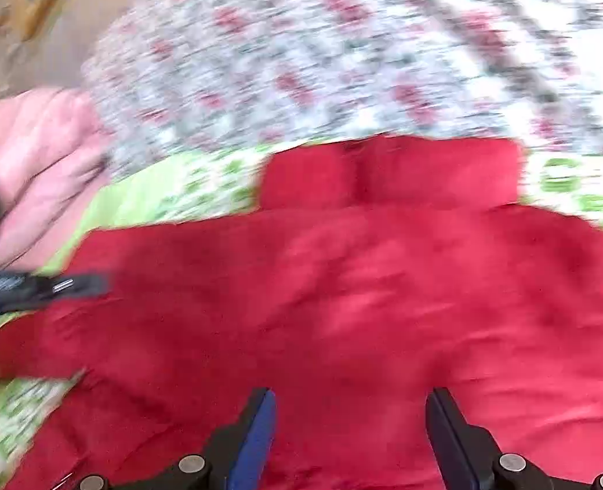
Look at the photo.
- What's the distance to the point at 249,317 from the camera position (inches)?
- The range from the camera to the point at 249,317 is 10 inches.
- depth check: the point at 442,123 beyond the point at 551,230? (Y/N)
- Y
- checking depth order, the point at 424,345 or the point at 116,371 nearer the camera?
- Between the point at 424,345 and the point at 116,371, the one closer to the camera is the point at 424,345.
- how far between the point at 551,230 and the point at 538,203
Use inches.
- The Euclidean distance from the point at 551,230 to the point at 538,203 measures 2 inches.
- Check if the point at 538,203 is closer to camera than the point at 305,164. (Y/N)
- Y
